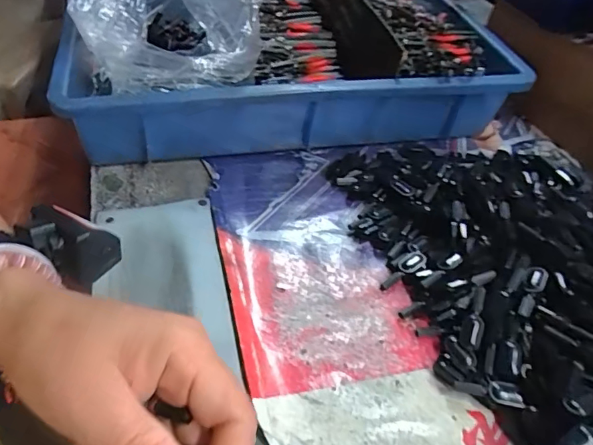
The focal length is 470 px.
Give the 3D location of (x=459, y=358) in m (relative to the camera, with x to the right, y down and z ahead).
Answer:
(0.109, 0.091, 0.330)

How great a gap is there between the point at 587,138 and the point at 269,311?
1.232ft

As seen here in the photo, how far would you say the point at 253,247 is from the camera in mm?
381

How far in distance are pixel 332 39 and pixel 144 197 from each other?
0.273 metres

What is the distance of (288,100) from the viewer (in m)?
0.407

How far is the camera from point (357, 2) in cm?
49.9

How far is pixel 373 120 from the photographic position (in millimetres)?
456

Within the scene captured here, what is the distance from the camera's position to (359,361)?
32.8 cm

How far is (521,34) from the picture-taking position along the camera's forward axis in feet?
1.681

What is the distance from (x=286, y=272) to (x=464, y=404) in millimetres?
149

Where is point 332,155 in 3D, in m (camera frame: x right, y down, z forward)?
(0.035, -0.067, 0.472)

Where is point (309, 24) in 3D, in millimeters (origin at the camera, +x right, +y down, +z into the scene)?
(15, -227, 539)

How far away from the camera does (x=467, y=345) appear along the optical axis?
0.332 metres

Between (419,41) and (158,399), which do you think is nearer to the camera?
(158,399)

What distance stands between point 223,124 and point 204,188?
0.196 feet

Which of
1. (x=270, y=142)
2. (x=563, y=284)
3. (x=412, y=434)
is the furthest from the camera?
(x=270, y=142)

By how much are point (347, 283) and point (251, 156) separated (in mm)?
162

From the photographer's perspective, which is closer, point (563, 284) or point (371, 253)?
point (563, 284)

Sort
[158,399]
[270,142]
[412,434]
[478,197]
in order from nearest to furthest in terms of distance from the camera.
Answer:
[158,399] < [412,434] < [478,197] < [270,142]

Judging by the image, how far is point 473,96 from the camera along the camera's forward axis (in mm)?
457

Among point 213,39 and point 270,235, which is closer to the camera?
point 270,235

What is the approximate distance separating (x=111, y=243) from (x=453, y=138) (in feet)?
1.219

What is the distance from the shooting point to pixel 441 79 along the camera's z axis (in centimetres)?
43.7
